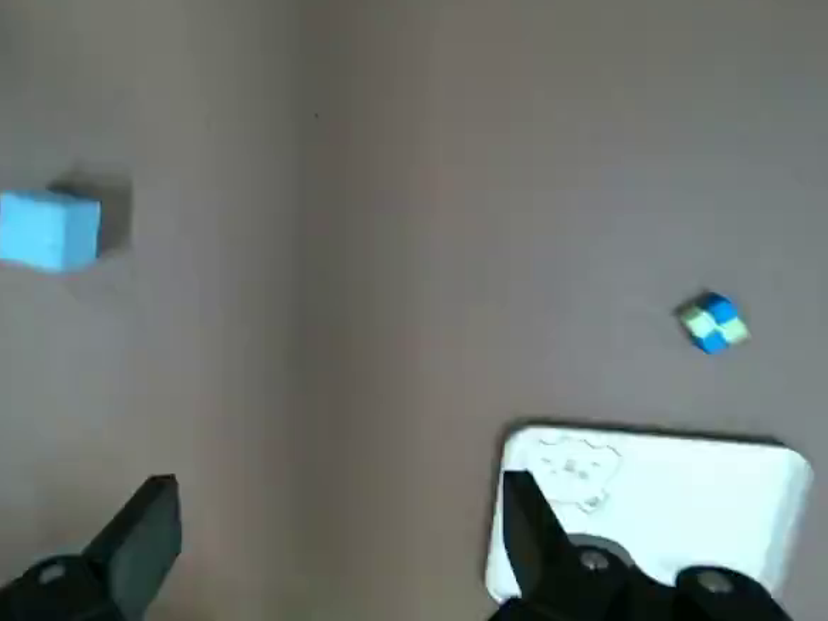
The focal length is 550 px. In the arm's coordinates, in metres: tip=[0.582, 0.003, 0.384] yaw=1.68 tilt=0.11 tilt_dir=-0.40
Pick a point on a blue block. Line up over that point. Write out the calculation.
Blue block: pixel (48, 230)
Where the gripper would land: (389, 257)
Offset right in the picture ~ -0.290 m
Offset up in the picture ~ 0.034 m
Picture right, in the arm's axes = (cos(yaw), sin(yaw)) = (cos(1.68), sin(1.68)) = (-0.109, 0.994)
Picture up, in the arm's axes = (-sin(yaw), cos(yaw)) = (-0.994, -0.109)
Move = offset right * picture right + offset up * picture up = -0.290 * (-0.109, 0.994) + 0.034 * (-0.994, -0.109) = (-0.002, -0.292) m
Target = tip + move = (0.582, 0.003) + (-0.002, -0.292) = (0.580, -0.289) m
Distance to move = sqrt((-0.002)**2 + (-0.292)**2) = 0.292 m
Already lined up (within 0.02 m)? 0.292 >= 0.02, so no
